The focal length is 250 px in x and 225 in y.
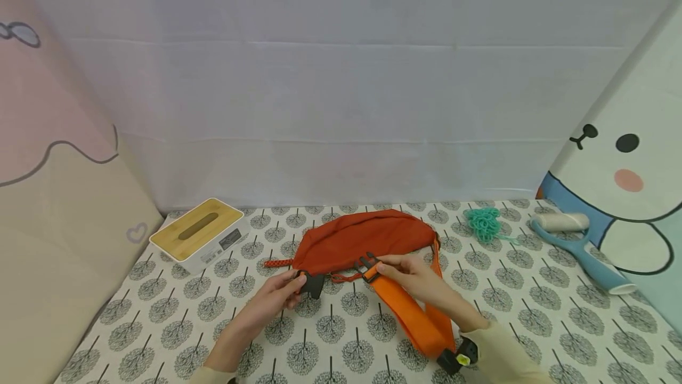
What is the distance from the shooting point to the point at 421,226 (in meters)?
0.553

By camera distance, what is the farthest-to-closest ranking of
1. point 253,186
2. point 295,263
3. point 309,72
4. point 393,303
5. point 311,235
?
point 253,186
point 311,235
point 295,263
point 309,72
point 393,303

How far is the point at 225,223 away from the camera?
544 millimetres

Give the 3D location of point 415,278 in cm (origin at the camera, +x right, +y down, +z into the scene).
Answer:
(10.4, 13.8, 36.3)

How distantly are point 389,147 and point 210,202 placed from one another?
0.433m

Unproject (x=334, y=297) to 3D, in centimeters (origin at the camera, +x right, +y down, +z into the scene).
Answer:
(-1.6, 22.1, 48.1)

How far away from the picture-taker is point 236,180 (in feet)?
1.987

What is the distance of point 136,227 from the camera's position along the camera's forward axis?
56.3 cm

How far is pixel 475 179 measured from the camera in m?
0.624

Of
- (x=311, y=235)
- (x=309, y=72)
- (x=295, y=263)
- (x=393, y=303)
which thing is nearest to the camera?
(x=393, y=303)

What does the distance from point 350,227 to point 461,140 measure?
0.320m

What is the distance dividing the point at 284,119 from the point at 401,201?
0.365m

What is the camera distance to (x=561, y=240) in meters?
0.557

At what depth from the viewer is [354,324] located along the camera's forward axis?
44.4 cm

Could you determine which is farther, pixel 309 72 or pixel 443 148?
pixel 443 148

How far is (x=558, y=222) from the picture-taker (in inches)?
21.69

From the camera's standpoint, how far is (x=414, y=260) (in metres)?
0.389

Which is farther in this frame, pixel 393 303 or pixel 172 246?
pixel 172 246

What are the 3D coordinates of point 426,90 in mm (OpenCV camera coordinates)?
(160, -213, 483)

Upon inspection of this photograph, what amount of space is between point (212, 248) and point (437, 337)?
1.466 feet

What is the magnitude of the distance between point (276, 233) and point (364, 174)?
0.259 meters

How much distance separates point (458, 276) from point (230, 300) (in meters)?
0.446
